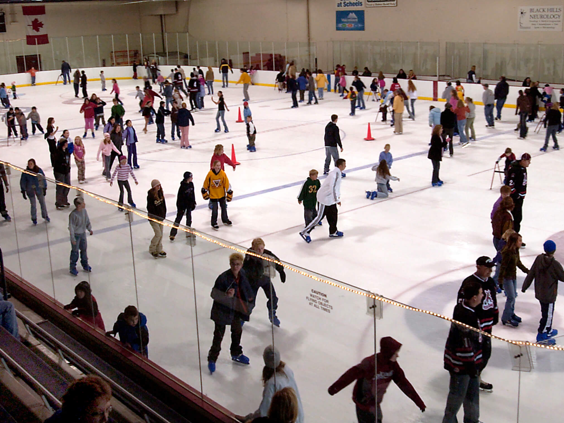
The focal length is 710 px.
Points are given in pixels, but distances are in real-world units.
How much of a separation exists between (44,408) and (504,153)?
11870 millimetres

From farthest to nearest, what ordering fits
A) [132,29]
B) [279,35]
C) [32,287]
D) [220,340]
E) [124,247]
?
[132,29] → [279,35] → [32,287] → [124,247] → [220,340]

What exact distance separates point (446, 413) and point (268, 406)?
1521mm

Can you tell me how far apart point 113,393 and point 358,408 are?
292 centimetres

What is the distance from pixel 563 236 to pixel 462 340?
28.3 feet

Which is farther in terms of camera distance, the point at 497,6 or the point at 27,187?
the point at 497,6

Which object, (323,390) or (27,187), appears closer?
(323,390)

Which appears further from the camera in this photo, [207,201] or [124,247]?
[207,201]

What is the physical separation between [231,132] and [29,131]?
8.24 meters

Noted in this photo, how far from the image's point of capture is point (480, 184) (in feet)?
54.0

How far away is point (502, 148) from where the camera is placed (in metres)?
20.6

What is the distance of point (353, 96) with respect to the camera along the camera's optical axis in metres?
27.3

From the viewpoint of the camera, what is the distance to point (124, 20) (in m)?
52.5

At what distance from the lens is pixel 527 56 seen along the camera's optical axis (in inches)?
1163

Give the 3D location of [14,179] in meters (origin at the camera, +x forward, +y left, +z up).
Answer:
(10.73, 4.03, 0.48)

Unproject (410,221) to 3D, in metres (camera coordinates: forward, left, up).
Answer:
(13.78, -2.51, -0.19)

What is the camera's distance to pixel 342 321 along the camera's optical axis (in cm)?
529

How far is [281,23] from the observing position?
42740 mm

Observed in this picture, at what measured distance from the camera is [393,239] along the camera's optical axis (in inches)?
501

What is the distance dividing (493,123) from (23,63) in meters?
33.0

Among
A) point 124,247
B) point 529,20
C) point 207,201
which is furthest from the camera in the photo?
point 529,20

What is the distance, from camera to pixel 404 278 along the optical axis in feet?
35.6

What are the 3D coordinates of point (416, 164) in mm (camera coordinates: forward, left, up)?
(18674, -3556, 1234)
